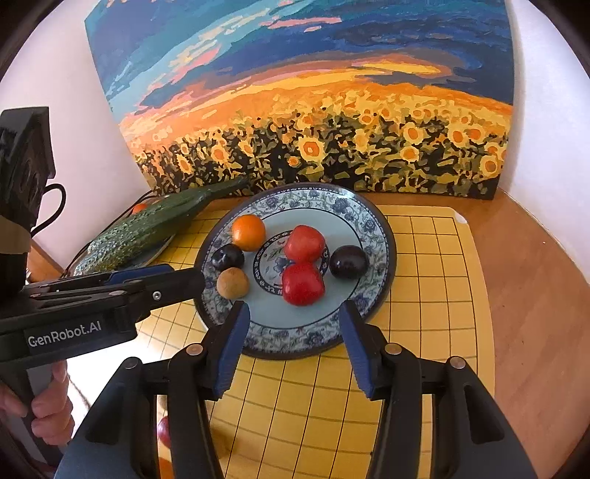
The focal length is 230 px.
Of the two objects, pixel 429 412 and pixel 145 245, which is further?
pixel 145 245

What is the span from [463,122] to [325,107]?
0.14 m

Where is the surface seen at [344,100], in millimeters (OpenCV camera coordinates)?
(44, -132, 170)

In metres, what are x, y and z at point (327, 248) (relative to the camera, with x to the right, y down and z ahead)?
(0.027, 0.001, 0.194)

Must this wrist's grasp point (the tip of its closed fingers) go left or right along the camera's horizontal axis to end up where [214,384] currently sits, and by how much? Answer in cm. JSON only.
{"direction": "left", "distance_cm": 2.8}

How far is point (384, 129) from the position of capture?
7.14 inches

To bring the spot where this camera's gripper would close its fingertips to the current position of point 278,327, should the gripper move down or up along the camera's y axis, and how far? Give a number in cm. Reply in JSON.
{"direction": "down", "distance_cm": 2.3}

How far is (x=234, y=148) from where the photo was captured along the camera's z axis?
234 millimetres

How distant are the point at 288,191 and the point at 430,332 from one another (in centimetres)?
19.1

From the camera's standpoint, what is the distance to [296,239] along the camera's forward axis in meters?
0.17

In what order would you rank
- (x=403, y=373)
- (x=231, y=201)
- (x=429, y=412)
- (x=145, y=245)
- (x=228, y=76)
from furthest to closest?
(x=231, y=201) → (x=145, y=245) → (x=228, y=76) → (x=429, y=412) → (x=403, y=373)

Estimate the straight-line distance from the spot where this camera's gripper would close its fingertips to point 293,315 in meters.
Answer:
0.04

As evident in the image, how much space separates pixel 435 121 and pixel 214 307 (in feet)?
0.85

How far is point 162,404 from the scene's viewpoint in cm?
13.5

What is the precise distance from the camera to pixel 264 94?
0.18 metres

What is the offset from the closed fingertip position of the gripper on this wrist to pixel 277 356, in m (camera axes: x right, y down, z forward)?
(-0.013, 0.034, 0.004)

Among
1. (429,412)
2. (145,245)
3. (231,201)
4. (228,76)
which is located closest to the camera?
(429,412)

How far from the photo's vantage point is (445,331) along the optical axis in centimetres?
12.9

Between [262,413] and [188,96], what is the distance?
305mm

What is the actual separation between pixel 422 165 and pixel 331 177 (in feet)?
0.33

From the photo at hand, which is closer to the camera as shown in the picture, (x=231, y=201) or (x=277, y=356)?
(x=277, y=356)

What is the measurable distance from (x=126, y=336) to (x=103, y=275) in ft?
0.31

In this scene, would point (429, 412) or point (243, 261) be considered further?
point (243, 261)

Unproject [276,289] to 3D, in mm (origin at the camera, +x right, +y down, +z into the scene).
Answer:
(-16, 34, 181)

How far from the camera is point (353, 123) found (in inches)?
7.32

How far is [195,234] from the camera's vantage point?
259mm

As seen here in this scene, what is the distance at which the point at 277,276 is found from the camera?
0.621 ft
